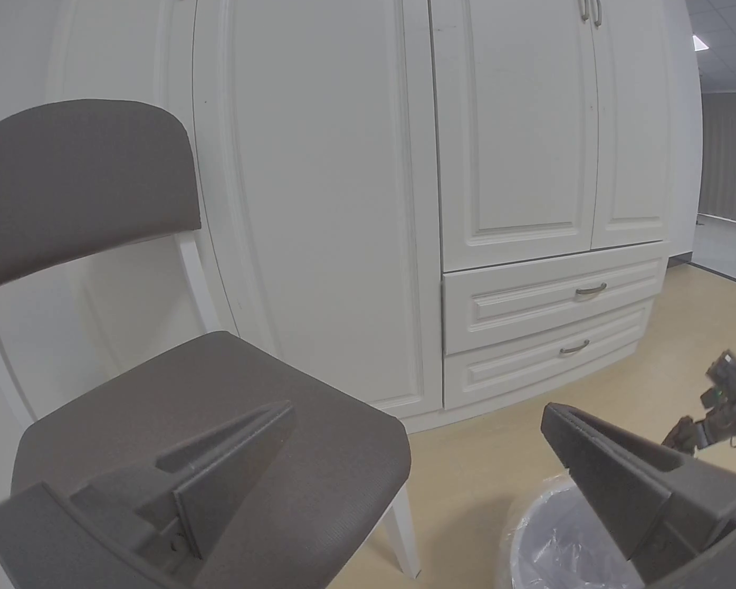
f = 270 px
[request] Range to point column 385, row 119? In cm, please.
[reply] Point column 385, row 119 sits about 38.7 centimetres away.
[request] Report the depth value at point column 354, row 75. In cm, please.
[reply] About 35.5 centimetres.
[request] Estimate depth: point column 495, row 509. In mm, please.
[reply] Somewhere near 449 millimetres.
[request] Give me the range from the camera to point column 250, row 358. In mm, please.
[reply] 332 millimetres.
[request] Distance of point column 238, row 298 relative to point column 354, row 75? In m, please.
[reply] Around 0.423 metres.
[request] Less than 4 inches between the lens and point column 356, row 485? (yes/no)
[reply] No.
